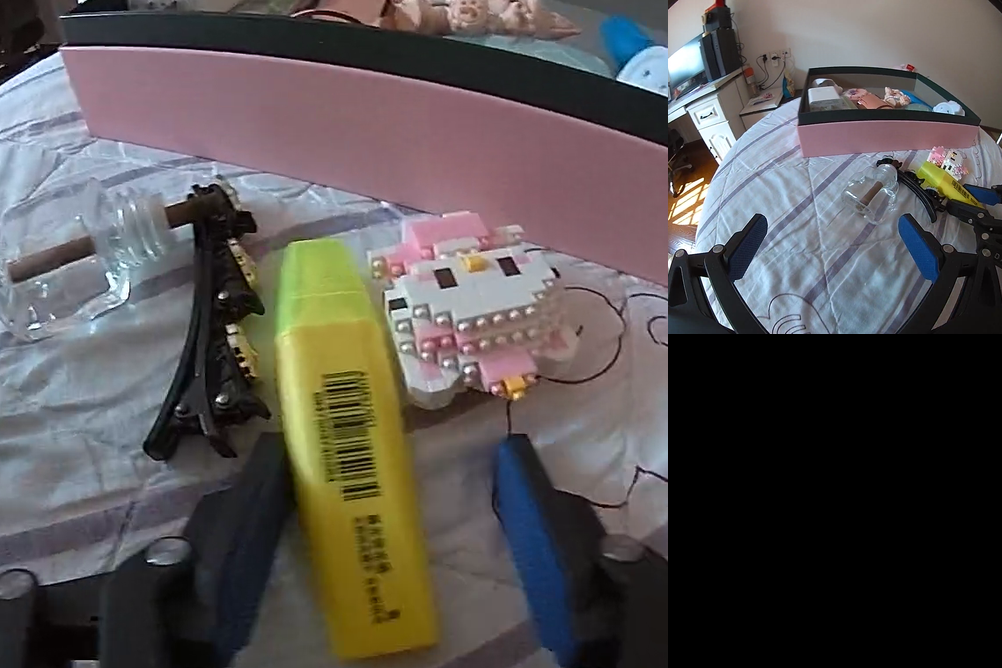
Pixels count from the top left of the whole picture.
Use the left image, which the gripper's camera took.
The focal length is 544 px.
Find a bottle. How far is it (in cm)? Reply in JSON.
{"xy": [73, 266], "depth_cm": 14.5}
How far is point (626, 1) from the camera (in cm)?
27.3
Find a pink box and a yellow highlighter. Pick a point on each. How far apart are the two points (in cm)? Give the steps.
Pink box: at (444, 152), depth ≈ 15.0 cm
Yellow highlighter: at (354, 414), depth ≈ 10.9 cm
Offset in the image plane ≈ 7.0 cm
Depth offset = 15.0 - 10.9 = 4.1 cm
Total distance = sqrt(offset in the image plane^2 + depth offset^2) = sqrt(7.0^2 + 4.1^2) = 8.1 cm
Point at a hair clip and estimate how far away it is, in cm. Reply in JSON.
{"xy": [212, 327], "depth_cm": 13.1}
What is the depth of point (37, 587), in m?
0.06
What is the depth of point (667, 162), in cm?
12.3
